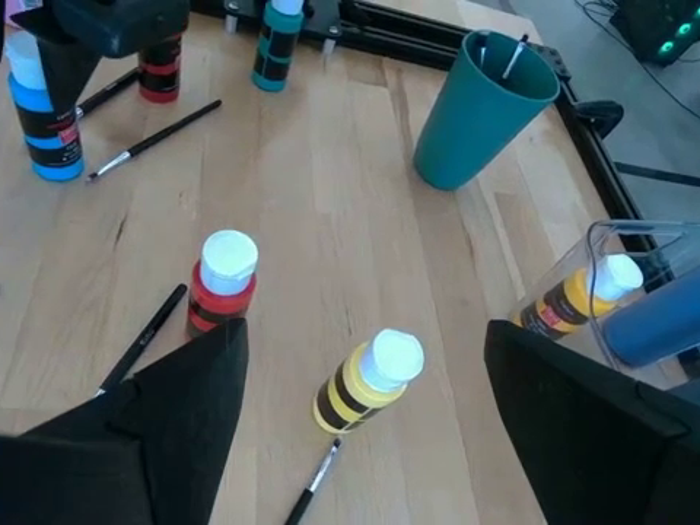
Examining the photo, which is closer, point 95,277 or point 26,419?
point 26,419

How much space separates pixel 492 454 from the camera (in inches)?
12.96

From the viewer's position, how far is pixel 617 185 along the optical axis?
0.532 metres

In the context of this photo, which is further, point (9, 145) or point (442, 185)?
point (442, 185)

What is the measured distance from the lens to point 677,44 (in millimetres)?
2939

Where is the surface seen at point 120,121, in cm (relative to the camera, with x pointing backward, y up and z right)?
(-37.5, 11.5, -18.7)

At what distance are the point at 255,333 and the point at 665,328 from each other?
312 millimetres

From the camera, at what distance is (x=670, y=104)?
281.5 centimetres

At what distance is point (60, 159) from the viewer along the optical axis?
0.313 meters

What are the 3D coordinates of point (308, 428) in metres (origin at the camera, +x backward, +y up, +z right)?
(-0.296, -0.103, -0.026)

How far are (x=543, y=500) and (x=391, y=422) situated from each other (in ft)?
0.782

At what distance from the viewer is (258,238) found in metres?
0.359

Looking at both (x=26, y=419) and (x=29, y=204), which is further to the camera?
(x=29, y=204)

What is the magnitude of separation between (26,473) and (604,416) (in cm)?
7.1

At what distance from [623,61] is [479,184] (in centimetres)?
310.6

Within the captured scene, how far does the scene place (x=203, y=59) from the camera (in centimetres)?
44.8

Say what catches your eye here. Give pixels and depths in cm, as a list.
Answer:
- yellow bottle [365,381]: 23.9 cm

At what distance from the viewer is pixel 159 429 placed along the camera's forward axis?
6.1cm
